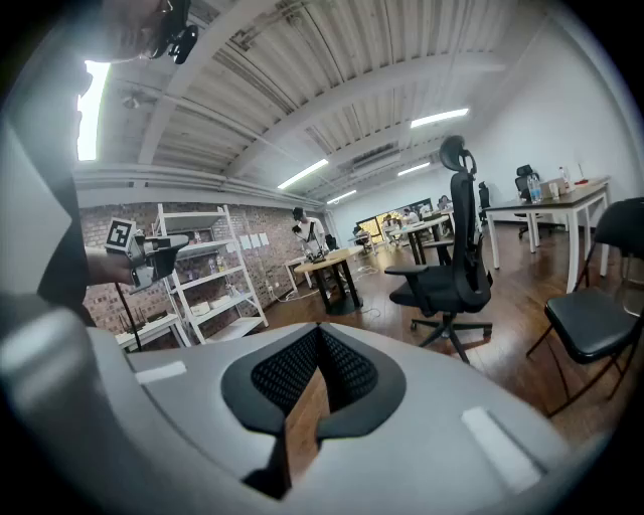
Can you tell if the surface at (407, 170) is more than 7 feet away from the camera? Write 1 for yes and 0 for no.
1
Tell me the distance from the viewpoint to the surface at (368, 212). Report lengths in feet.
17.2
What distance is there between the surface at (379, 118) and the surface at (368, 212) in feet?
10.9
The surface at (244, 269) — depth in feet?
6.3
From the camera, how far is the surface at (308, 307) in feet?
7.5
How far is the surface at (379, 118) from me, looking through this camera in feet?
7.0
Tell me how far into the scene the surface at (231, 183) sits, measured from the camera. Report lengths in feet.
7.4
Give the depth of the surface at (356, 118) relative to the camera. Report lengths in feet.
6.8
